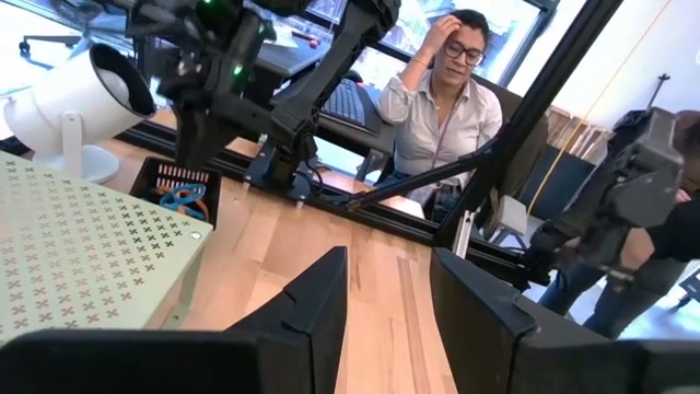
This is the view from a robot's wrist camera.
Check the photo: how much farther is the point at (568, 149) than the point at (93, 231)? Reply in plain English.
By about 2.89 m.
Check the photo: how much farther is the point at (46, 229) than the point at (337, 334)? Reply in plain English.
By about 0.20 m.
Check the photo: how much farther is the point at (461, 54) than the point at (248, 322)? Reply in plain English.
By about 0.98 m.
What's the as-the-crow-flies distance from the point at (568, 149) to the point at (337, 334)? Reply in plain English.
My estimate is 3.71 m.
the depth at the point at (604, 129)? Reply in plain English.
Looks like 3.08 m.
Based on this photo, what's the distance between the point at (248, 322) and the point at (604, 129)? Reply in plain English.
The distance is about 3.80 m.
